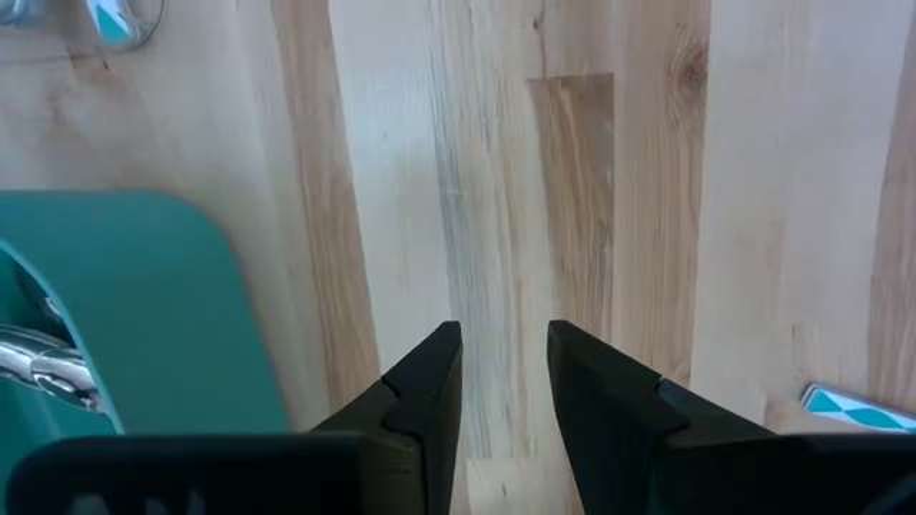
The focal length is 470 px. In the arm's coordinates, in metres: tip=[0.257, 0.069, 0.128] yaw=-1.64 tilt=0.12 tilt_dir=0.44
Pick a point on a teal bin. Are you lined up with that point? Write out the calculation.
Teal bin: at (125, 255)
Where the gripper would land: (497, 236)
Gap right in the image ≈ -0.134 m
Gap up in the image ≈ 0.009 m (as if seen from straight overhead; perspective puts the point's pixel below the landing spot)
Image right, in the arm's axes = (cos(yaw), sin(yaw)) = (cos(-1.64), sin(-1.64)) = (-0.069, -0.998)
Image up, in the arm's axes = (-sin(yaw), cos(yaw)) = (0.998, -0.069)
Move = gap right * image right + gap up * image up = -0.134 * (-0.069, -0.998) + 0.009 * (0.998, -0.069) = (0.018, 0.133) m
New position = tip + move = (0.257, 0.069) + (0.018, 0.133) = (0.275, 0.202) m
Distance to move = sqrt(0.018^2 + 0.133^2) = 0.134 m
Lined up (within 0.02 m)? 0.134 >= 0.02, so no
